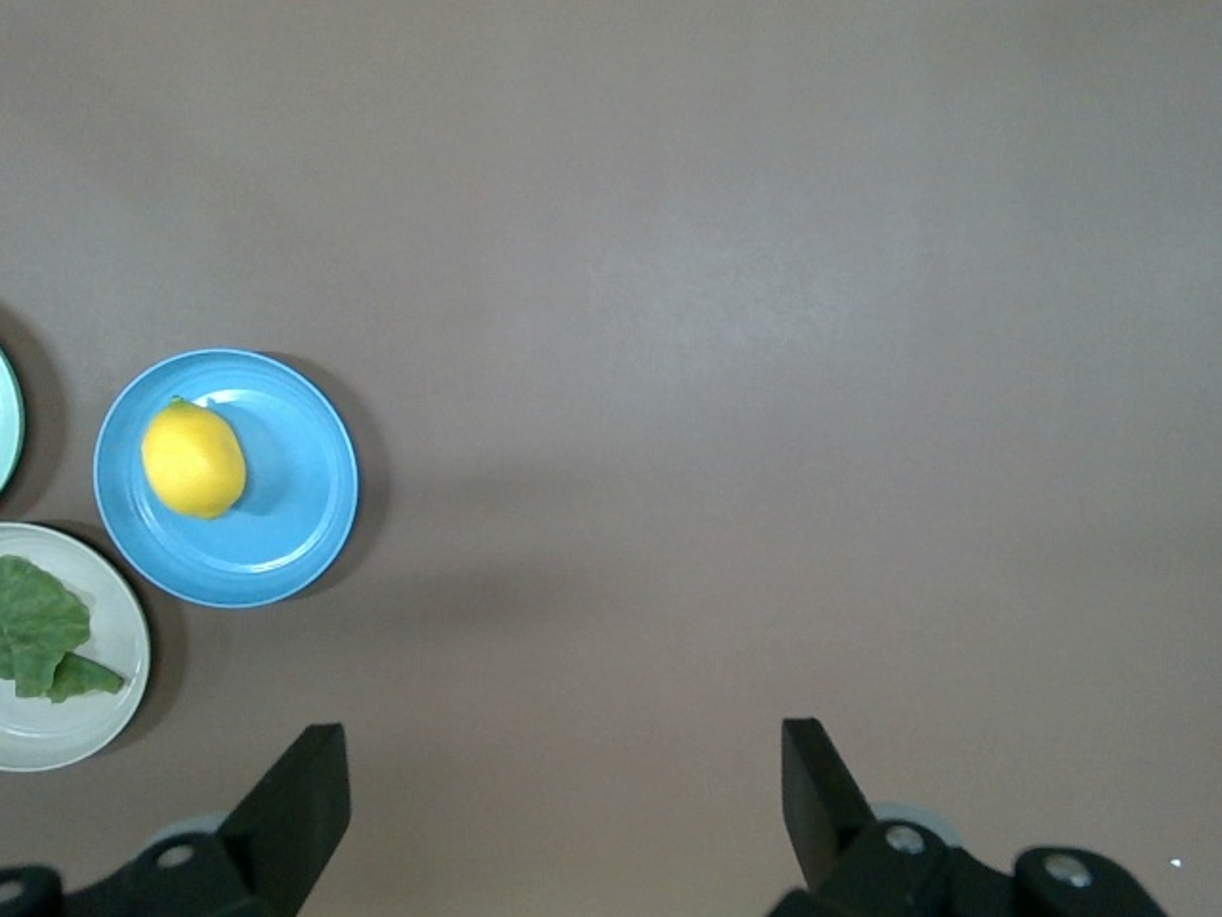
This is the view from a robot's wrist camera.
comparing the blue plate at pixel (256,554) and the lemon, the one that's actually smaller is the lemon.
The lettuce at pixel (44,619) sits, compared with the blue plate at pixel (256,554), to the left in the photo.
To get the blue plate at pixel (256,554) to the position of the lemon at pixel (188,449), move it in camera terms 18 mm left, 81 mm up and 63 mm back.
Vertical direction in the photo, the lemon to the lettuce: down.
